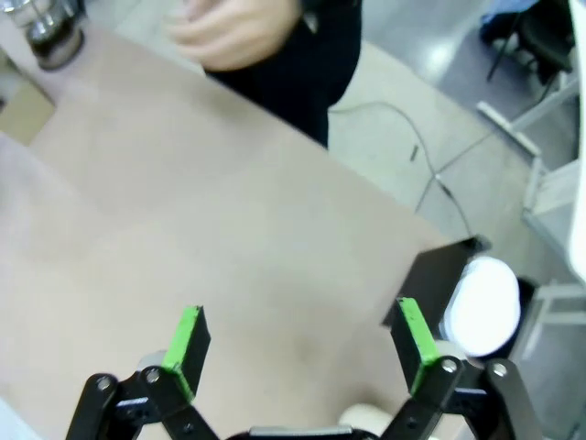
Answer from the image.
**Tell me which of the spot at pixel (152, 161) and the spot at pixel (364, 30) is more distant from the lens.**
the spot at pixel (364, 30)

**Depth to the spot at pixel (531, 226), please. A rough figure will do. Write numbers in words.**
one thousand four hundred seventy-two millimetres

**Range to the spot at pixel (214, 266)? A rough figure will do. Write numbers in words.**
four hundred six millimetres

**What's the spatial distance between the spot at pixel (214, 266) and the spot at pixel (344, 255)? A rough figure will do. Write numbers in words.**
one hundred sixty-five millimetres

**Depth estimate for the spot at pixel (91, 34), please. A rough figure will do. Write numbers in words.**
four hundred thirty-eight millimetres

